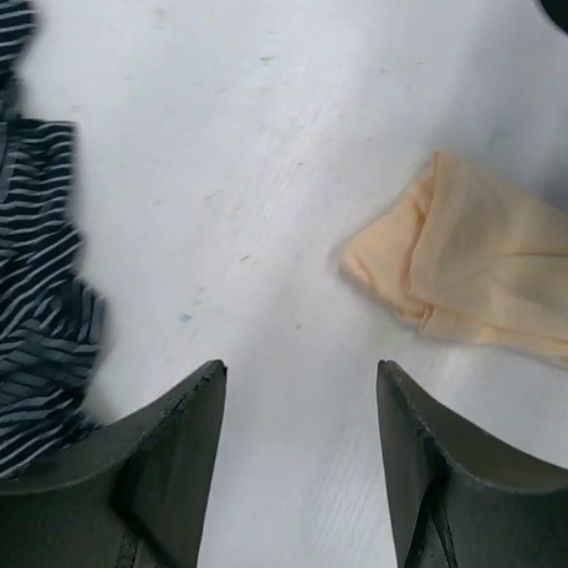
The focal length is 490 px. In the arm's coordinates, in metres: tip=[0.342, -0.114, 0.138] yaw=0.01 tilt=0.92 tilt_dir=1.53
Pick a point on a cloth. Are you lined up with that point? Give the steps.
Cloth: pixel (472, 260)
Going straight down, the gripper lands at: (296, 348)
Offset right in the image ≈ 0.105 m
Offset up in the image ≈ 0.052 m
Image right, in the arm's axes = (cos(yaw), sin(yaw)) = (cos(0.01), sin(0.01)) = (1.000, 0.010)
Image up, in the arm's axes = (-sin(yaw), cos(yaw)) = (-0.010, 1.000)
Move = offset right * image right + offset up * image up = 0.105 * (1.000, 0.010) + 0.052 * (-0.010, 1.000) = (0.104, 0.053) m
Target = tip + move = (0.342, -0.114) + (0.104, 0.053) = (0.446, -0.061) m
Length of the move = sqrt(0.104^2 + 0.053^2) = 0.117 m
Lined up (within 0.02 m)? 0.117 >= 0.02, so no
